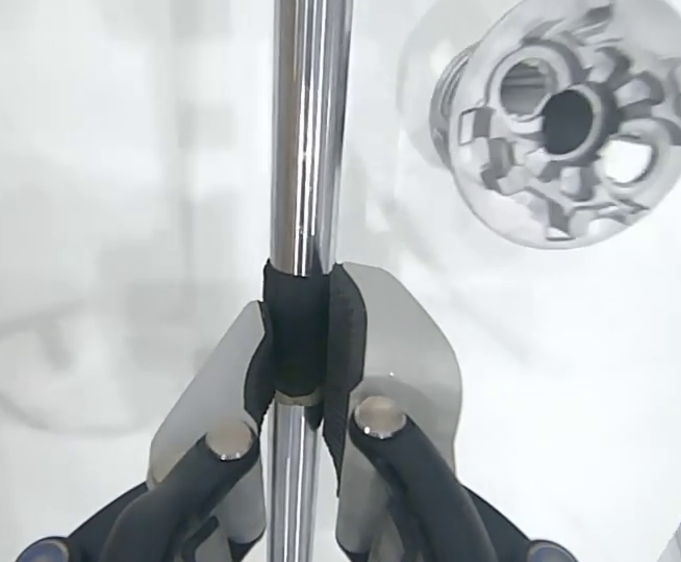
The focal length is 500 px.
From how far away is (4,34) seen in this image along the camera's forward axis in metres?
0.145

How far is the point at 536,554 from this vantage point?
7.2 cm

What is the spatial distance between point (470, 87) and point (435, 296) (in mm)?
90

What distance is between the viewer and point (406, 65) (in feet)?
0.502

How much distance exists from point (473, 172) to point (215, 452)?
78 mm

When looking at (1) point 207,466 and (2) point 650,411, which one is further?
(2) point 650,411

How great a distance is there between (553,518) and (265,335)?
0.184m

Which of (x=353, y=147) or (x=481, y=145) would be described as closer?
(x=481, y=145)

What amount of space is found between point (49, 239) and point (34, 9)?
7.3cm

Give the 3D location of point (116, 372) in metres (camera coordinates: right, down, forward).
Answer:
(-0.086, 0.037, 0.192)

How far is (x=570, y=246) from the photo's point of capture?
4.61 inches

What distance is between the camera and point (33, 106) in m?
0.154

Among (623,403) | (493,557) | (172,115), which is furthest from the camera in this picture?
(623,403)

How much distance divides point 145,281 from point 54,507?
120mm

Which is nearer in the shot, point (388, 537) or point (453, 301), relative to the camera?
point (388, 537)

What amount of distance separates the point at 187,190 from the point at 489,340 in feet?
0.396

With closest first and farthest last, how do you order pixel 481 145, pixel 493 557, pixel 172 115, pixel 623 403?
pixel 493 557 < pixel 481 145 < pixel 172 115 < pixel 623 403

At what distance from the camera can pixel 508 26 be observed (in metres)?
0.101

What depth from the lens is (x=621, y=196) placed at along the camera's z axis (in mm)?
112

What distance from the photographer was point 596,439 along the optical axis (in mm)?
209

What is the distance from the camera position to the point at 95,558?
7.0 cm

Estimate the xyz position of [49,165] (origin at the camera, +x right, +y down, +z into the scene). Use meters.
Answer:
(-0.096, -0.036, 0.161)

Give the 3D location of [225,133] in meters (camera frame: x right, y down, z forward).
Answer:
(-0.037, -0.045, 0.159)
